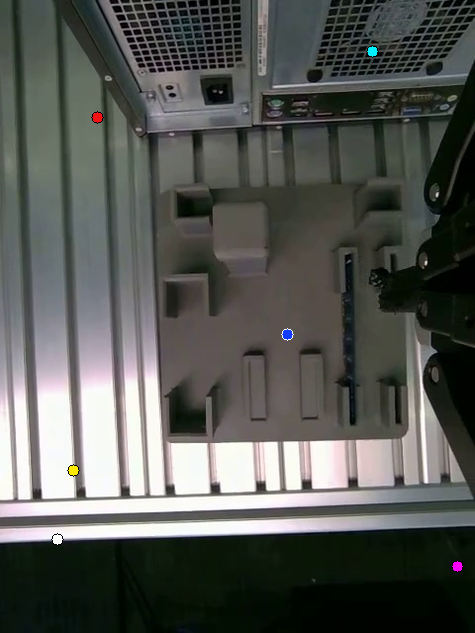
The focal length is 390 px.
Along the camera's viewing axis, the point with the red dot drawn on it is 346 mm out.
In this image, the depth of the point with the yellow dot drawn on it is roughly 344 mm.
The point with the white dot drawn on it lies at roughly 344 mm from the camera.
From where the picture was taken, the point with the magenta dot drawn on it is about 1095 mm away.
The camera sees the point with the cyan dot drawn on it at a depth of 245 mm.
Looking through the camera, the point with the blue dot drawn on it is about 332 mm away.
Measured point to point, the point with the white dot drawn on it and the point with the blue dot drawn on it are 272 mm apart.
